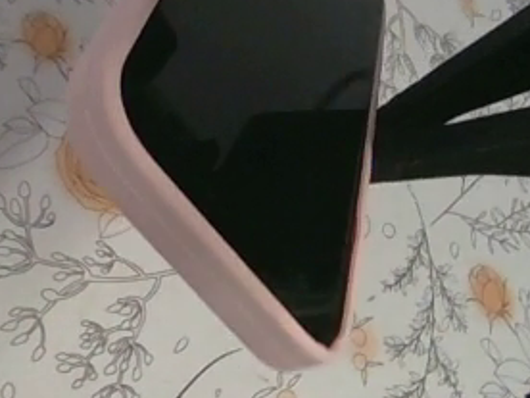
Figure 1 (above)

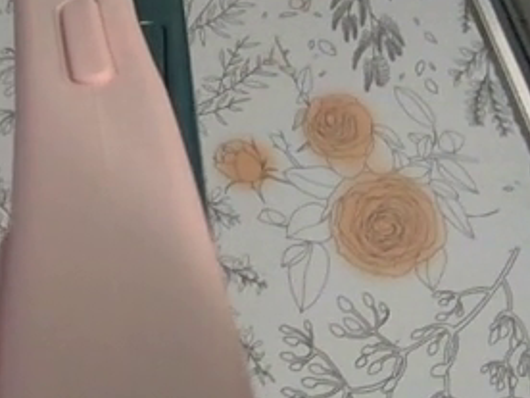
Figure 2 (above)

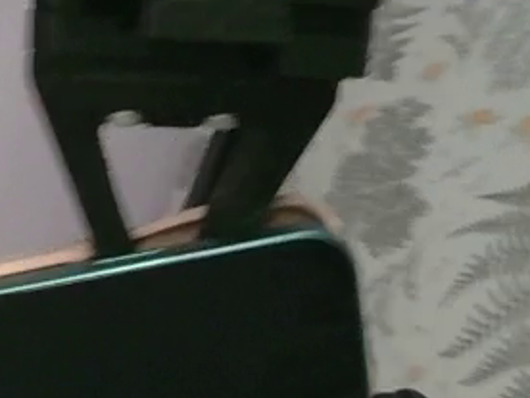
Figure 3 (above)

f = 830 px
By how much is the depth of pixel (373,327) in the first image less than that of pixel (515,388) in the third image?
10.6 cm

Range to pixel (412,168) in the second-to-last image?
32.7 cm

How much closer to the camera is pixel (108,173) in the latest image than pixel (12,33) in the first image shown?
11.6 cm

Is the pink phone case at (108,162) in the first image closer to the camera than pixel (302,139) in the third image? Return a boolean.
true

